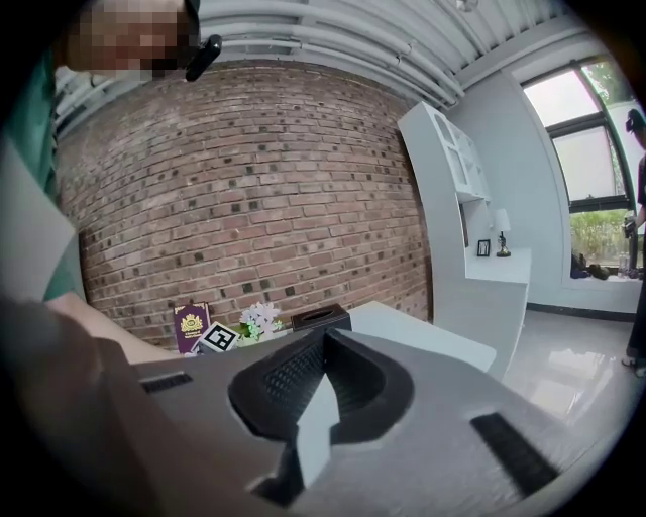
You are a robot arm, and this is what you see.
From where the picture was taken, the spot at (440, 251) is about 847 millimetres away.
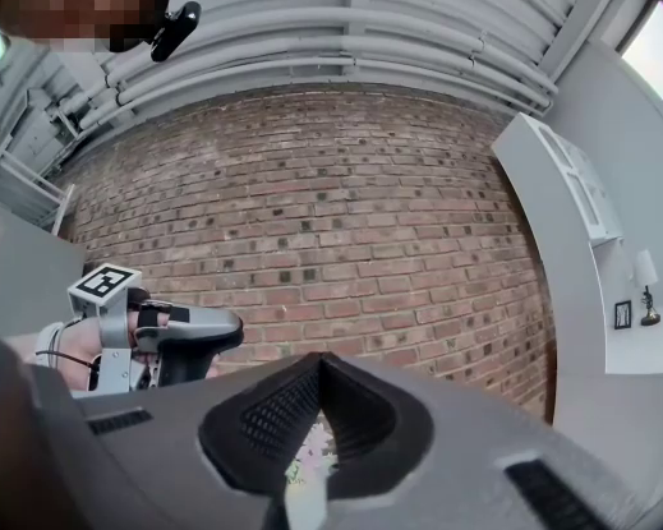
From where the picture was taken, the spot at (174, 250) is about 610 millimetres away.
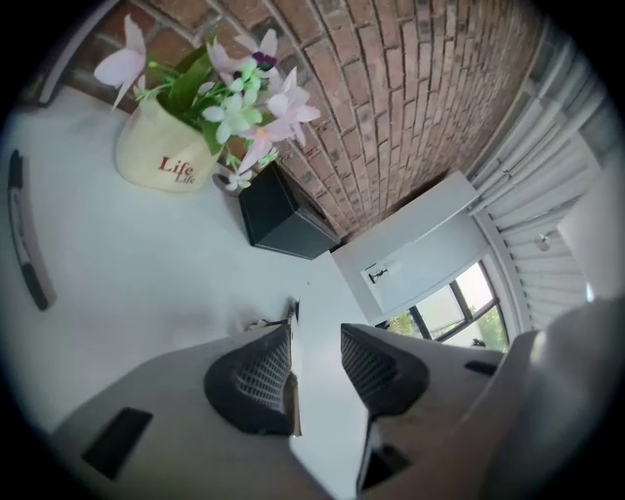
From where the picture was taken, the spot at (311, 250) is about 326 millimetres away.
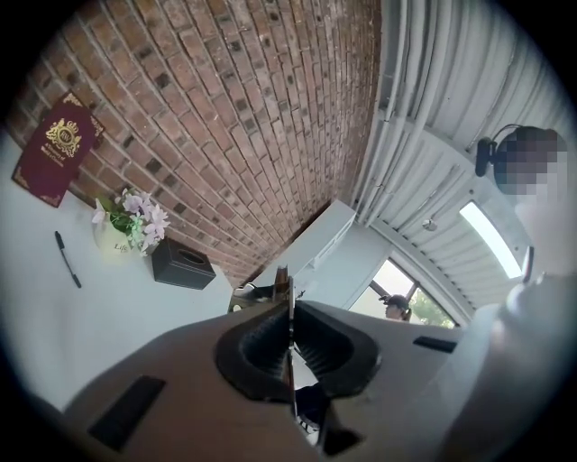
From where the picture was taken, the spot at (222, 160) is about 453 millimetres away.
